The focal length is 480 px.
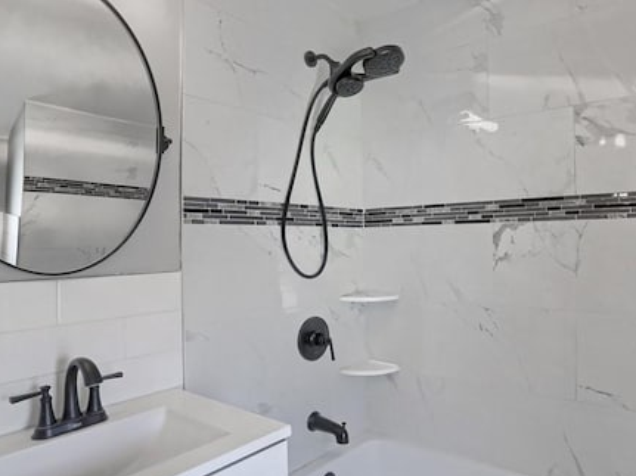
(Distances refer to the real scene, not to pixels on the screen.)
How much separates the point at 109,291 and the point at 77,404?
0.97ft

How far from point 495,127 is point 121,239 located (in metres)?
1.36

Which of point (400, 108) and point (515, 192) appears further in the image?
point (400, 108)

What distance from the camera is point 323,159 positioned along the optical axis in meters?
2.03

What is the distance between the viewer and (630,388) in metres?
1.51

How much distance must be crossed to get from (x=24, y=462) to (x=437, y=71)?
185 centimetres

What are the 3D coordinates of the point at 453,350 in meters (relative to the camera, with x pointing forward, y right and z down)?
(1.93, 0.56, 0.46)

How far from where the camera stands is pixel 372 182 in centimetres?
219

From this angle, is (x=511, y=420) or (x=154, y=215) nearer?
(x=154, y=215)

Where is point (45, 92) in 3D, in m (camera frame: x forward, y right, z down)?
(1.28, -0.68, -0.37)

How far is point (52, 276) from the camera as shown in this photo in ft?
4.16

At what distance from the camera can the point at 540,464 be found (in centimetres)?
171

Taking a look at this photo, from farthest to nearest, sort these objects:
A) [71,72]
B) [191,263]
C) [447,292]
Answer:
[447,292], [191,263], [71,72]

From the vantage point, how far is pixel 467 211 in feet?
6.18

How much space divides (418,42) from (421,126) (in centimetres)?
37

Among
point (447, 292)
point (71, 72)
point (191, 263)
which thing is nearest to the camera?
point (71, 72)

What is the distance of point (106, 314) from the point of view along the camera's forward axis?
1.36 meters

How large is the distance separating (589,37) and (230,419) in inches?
65.3

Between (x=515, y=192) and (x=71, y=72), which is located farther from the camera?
(x=515, y=192)

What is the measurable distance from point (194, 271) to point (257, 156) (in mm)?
480

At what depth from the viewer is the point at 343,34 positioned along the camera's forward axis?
7.06 ft

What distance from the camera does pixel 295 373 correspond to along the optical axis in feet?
6.21

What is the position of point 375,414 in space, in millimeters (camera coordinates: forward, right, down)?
(2194, 267, 805)
